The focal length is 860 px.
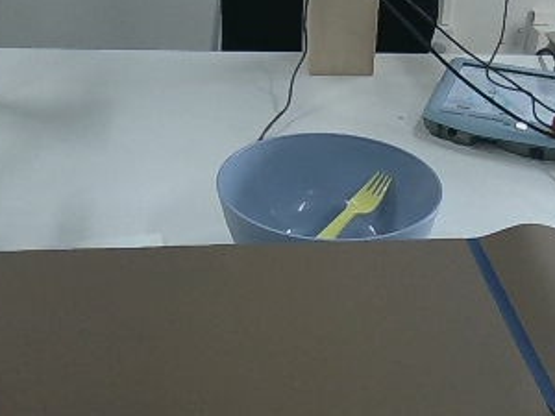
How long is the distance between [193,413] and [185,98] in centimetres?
69.0

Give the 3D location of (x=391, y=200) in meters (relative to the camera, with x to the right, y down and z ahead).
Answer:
(0.107, -0.007, 0.804)

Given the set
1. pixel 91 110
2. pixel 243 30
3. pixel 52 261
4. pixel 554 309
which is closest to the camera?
pixel 554 309

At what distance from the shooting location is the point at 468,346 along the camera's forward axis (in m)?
0.55

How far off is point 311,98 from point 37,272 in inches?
23.69

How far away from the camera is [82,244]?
0.84 m

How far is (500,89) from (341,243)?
56.1 centimetres

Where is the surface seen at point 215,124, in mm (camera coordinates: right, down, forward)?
(-74, -100, 1073)

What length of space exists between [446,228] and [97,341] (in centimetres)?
43.3

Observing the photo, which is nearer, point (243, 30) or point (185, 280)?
point (185, 280)

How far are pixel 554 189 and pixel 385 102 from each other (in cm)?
28.5

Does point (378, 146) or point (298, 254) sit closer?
point (298, 254)

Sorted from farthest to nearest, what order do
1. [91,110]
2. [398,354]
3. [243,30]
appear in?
1. [243,30]
2. [91,110]
3. [398,354]

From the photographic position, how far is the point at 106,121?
3.527 ft

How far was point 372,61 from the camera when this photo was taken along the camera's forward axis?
121.5 cm

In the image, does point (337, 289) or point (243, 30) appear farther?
point (243, 30)

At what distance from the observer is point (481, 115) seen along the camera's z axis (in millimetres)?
1056

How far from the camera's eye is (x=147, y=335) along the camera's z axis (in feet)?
1.83

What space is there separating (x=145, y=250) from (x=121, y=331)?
93mm

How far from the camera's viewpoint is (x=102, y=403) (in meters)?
0.51

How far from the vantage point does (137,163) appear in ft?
3.23

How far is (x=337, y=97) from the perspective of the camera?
1.16 m

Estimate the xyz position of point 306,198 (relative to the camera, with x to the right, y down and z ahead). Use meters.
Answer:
(0.027, -0.009, 0.819)
